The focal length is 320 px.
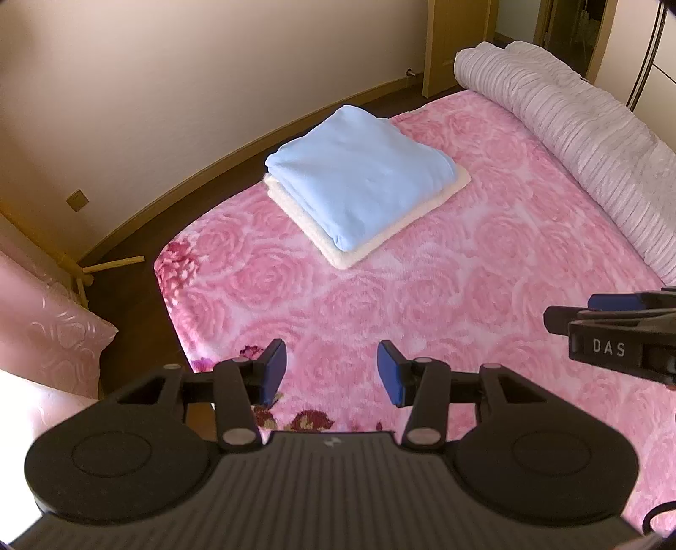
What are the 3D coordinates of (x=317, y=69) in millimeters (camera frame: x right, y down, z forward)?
(-61, -960, 1240)

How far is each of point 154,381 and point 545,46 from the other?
3179mm

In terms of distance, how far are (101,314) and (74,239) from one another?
38.6cm

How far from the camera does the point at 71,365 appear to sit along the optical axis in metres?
0.779

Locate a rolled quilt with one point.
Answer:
(592,152)

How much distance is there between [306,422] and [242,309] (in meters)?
0.192

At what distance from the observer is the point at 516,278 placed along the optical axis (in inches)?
18.24

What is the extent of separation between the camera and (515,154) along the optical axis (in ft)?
1.952

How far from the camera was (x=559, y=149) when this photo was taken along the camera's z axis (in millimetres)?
540

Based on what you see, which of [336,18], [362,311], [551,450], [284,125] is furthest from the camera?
[284,125]

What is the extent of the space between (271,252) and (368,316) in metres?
0.187

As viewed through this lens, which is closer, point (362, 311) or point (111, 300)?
point (362, 311)

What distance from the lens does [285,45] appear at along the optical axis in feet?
3.452

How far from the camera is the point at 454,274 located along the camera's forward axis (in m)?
0.479

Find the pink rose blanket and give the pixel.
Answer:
(423,305)

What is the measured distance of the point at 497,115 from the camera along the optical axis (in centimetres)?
64.6

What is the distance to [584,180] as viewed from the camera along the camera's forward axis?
0.514m

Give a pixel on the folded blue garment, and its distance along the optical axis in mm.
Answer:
[359, 178], 460 mm

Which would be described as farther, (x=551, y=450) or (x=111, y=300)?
(x=111, y=300)

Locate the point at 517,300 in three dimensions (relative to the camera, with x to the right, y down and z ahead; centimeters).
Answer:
(30.1, 3.8, 44.6)
